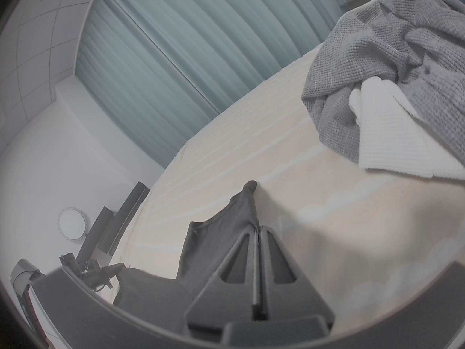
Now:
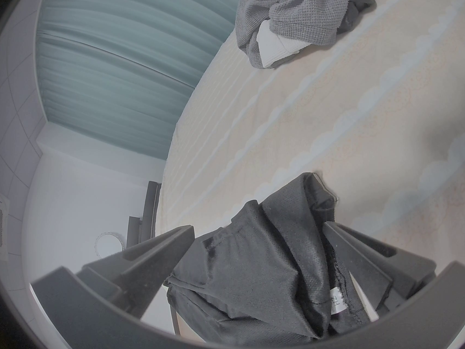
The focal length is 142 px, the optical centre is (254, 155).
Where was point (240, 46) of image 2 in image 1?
[306, 98]
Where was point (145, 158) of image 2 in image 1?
[145, 157]
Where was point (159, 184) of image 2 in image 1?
[147, 189]
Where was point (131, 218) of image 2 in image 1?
[105, 208]
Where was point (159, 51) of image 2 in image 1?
[199, 63]
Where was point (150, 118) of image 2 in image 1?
[165, 123]
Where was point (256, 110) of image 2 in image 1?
[316, 247]
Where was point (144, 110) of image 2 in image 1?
[163, 113]
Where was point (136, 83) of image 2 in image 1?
[165, 84]
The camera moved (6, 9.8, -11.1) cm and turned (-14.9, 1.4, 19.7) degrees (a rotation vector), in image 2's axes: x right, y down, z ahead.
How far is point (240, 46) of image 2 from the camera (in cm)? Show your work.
Same point in image 1: (306, 98)
Lens distortion: too large to triangulate
Estimated depth ≈ 26.8 cm
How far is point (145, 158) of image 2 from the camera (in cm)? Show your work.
Same point in image 1: (145, 157)
Lens distortion: too large to triangulate
Estimated depth ≈ 210.4 cm
